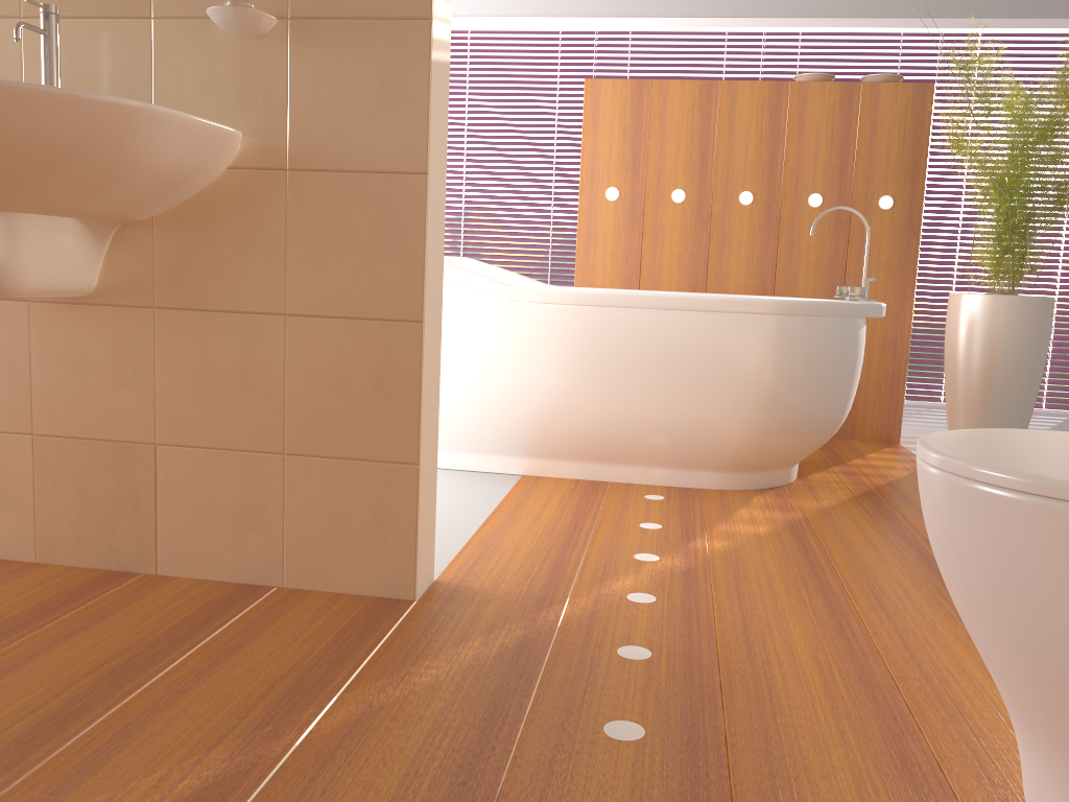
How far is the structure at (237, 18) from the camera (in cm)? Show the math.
Endpoints: (211, 6), (263, 34)
Real span ≈ 10.4 cm
Span in pixels = √((263 - 211)² + (34 - 6)²) = 59 px
Focal length ≈ 930 px
Depth = focal length · real span / span in pixels = 930 · 10.4 / 59 = 163.9 cm
